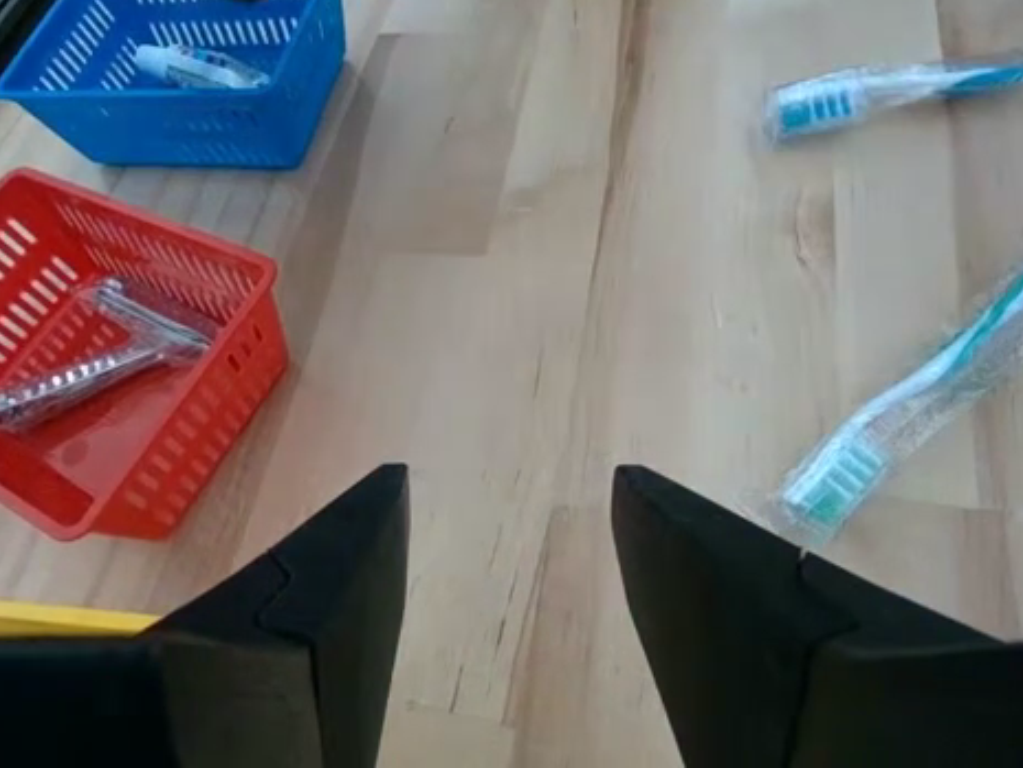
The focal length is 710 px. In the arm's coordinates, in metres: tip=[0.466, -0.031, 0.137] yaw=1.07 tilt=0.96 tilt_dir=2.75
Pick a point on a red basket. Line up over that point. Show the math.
Red basket: at (71, 353)
Where the gripper would land: (555, 687)
Gap right in the image ≈ -0.206 m
Gap up in the image ≈ 0.147 m
Image right, in the arm's axes = (cos(yaw), sin(yaw)) = (cos(1.07), sin(1.07)) = (0.480, 0.877)
Image up, in the arm's axes = (-sin(yaw), cos(yaw)) = (-0.877, 0.480)
Move = gap right · image right + gap up · image up = -0.206 · (0.480, 0.877) + 0.147 · (-0.877, 0.480) = (-0.228, -0.110) m
New position = tip + move = (0.466, -0.031) + (-0.228, -0.110) = (0.238, -0.141) m
Length of the move = √((-0.228)² + (-0.110)²) = 0.253 m
Lined up to begin with (within 0.02 m)? 0.253 ≥ 0.02, so no
